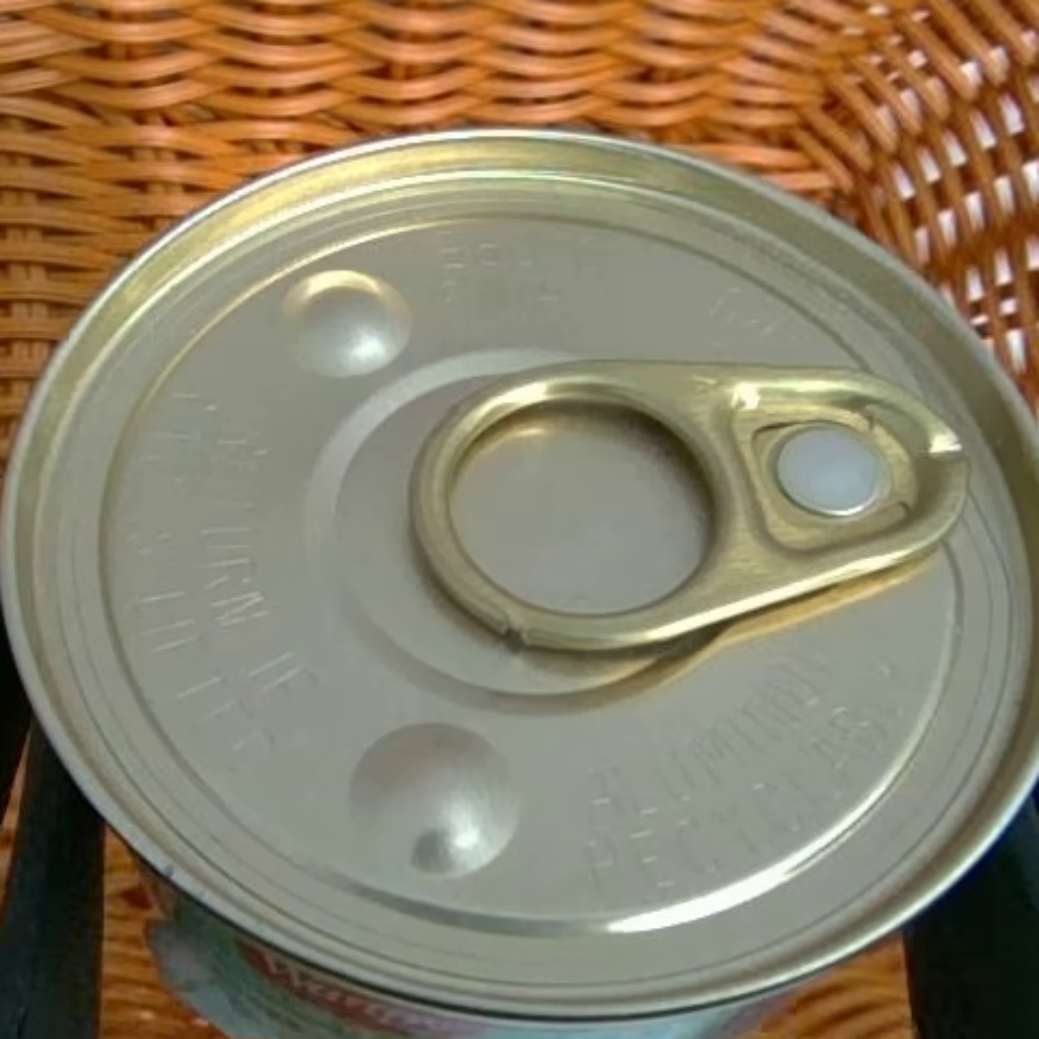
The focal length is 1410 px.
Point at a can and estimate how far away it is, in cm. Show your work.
Location: (544, 546)
Opposite edges: (103, 811), (995, 365)
Size in pixels = sqrt((995 - 103)**2 + (811 - 365)**2) = 997 px
Physical size ~ 6.9 cm
Distance = focal length * physical size / size in pixels = 1410 * 6.9 / 997 = 9.8 cm
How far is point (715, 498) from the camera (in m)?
0.093
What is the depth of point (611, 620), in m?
0.089
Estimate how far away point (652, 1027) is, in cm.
8.2
